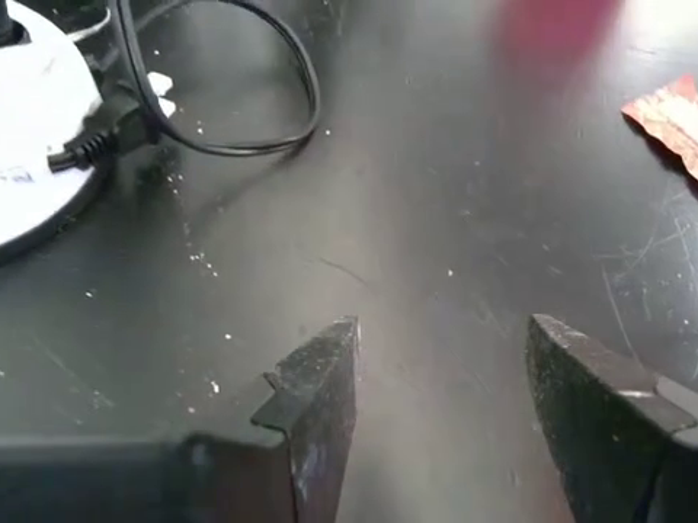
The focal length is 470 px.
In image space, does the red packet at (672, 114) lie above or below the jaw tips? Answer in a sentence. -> In the photo, the red packet at (672, 114) is above the jaw tips.
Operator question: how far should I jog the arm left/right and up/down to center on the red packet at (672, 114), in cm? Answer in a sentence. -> The offset is 17.7 centimetres right and 3.5 centimetres up.
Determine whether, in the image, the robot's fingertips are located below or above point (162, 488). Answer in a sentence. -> In the image, the robot's fingertips are above point (162, 488).
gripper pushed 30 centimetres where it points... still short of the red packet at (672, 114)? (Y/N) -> N.
